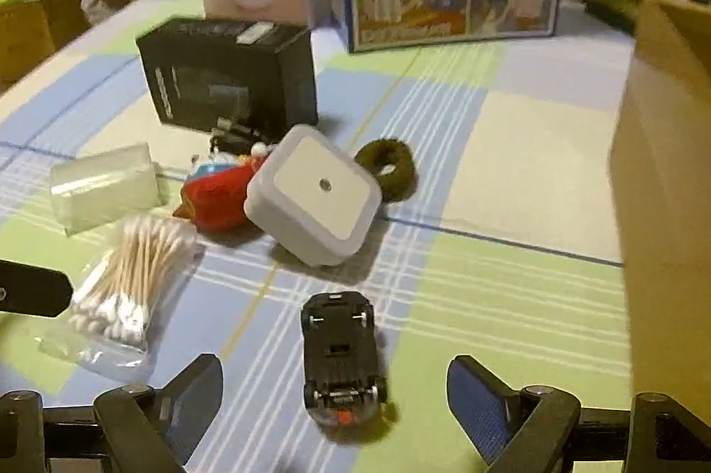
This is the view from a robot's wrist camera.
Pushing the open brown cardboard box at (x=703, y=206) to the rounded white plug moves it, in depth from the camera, farther
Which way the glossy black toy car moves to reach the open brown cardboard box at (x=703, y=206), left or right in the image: right.
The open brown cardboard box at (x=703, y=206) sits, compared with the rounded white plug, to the right in the photo.
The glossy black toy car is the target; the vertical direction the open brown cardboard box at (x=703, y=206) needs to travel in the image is down.
